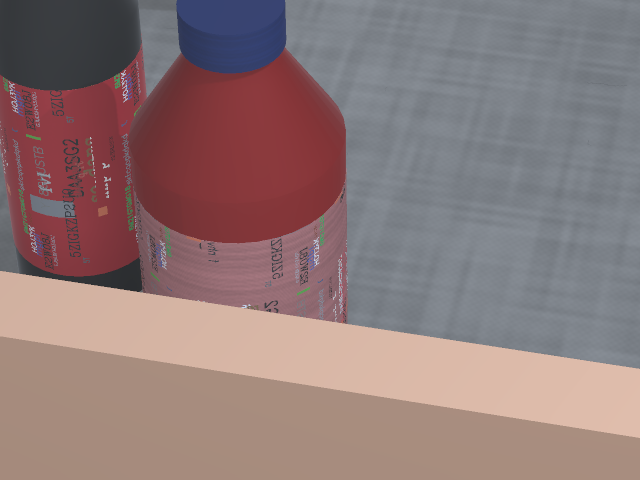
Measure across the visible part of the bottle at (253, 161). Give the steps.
Real size ≈ 6.1 cm
Endpoints: (131, 162), (345, 161)
Apparent size = √((345 − 131)² + (162 − 161)²) = 214 px
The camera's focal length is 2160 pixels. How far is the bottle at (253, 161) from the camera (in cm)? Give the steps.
Depth = focal length × real size ÷ apparent size = 2160 × 6.1 ÷ 214 = 61.6 cm
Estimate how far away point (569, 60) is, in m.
0.82
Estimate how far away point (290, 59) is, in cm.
61.0
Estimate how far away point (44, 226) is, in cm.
70.1
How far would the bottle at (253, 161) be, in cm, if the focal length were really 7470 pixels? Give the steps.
Depth = focal length × real size ÷ apparent size = 7470 × 6.1 ÷ 214 = 212.9 cm
